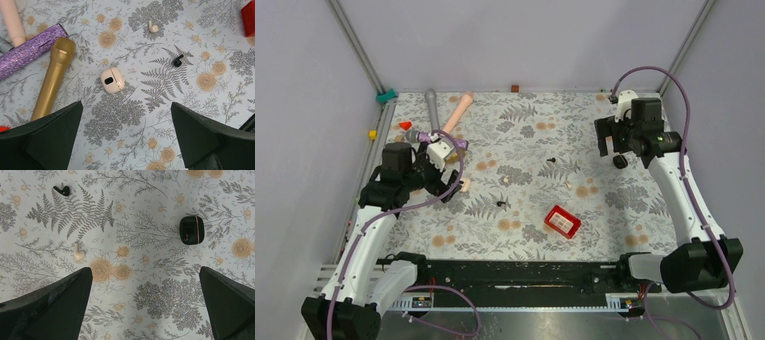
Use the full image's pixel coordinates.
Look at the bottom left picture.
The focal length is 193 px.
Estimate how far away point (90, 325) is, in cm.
36.3
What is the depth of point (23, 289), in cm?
35.0
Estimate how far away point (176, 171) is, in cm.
36.2
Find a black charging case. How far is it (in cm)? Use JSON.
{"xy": [191, 230], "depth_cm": 34.6}
